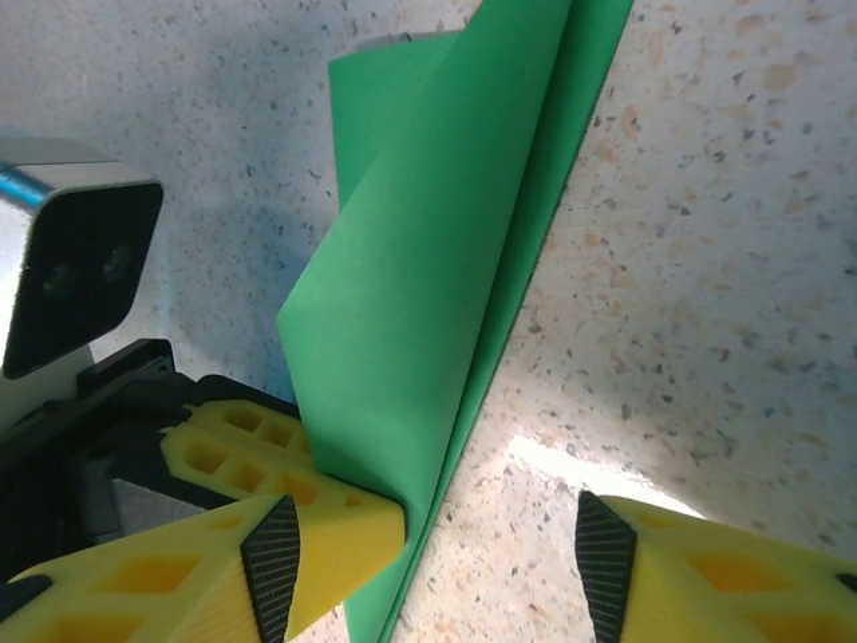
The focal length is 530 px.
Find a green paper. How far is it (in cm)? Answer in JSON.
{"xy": [459, 127], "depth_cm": 10.1}
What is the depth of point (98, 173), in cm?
11.3
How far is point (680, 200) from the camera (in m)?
0.095
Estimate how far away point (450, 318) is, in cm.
11.6
